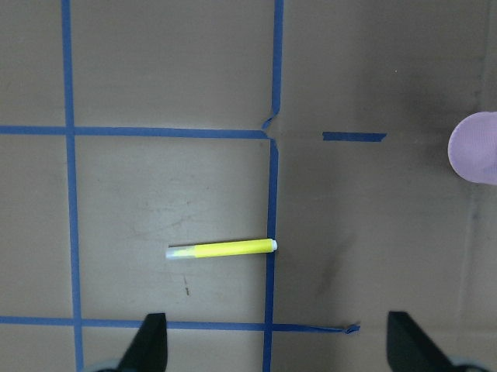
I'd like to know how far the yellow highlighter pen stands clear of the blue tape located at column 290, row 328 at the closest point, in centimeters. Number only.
9.8
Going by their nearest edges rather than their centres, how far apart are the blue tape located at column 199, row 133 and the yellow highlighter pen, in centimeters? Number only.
11.8
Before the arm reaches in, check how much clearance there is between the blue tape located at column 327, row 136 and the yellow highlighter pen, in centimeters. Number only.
13.0
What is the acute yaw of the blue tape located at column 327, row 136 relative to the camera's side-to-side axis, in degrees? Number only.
0
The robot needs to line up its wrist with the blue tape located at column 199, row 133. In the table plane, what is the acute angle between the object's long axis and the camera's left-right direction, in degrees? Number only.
1
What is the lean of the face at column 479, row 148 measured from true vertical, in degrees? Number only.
30
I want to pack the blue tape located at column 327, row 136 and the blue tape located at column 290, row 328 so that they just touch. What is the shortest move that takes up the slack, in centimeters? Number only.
22.7
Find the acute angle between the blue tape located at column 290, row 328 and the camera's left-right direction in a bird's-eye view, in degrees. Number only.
0
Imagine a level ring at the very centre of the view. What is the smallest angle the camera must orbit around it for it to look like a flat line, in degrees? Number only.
83
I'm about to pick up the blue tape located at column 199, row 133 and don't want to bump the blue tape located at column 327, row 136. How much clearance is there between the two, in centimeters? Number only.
6.5
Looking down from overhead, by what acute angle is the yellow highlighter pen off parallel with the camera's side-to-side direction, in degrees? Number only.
6
